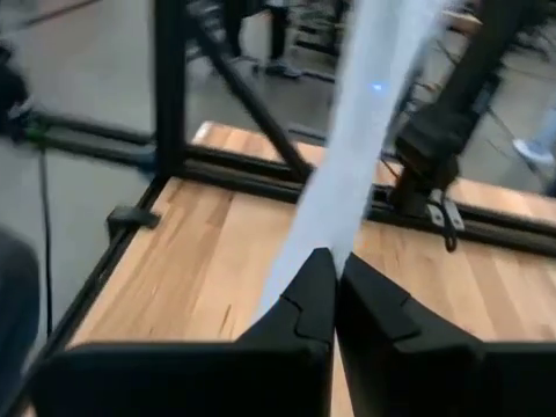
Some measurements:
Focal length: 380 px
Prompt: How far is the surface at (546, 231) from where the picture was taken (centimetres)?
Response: 59.2 cm

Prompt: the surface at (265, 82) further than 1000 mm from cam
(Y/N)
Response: Y

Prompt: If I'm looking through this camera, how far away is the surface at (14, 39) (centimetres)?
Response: 233.7 cm

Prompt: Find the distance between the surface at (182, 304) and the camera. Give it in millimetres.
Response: 396 mm

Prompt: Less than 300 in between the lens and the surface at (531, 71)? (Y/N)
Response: Y

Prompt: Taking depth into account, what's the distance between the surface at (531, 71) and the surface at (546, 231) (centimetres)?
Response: 437.4 cm

